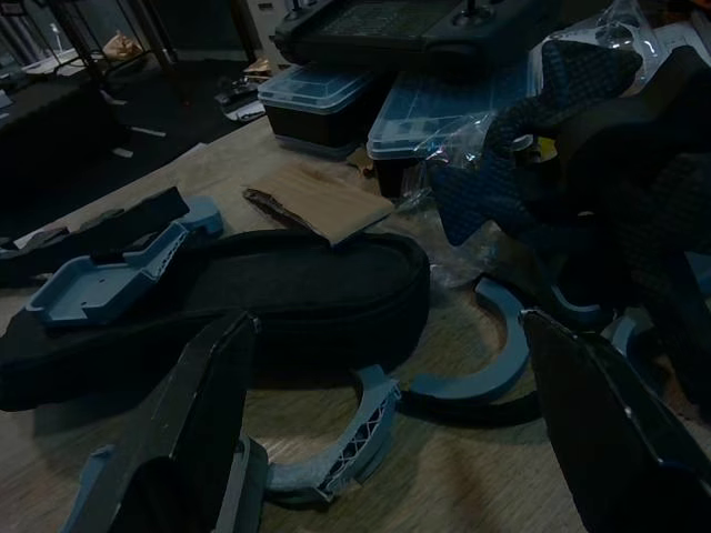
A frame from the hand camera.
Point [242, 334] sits 0.10 meters from the camera.
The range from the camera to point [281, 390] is 0.20 meters.
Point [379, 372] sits 0.18 meters from the camera.
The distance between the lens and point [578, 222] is 0.17 meters.
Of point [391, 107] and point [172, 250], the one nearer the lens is point [172, 250].
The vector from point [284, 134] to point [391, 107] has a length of 0.12 meters.
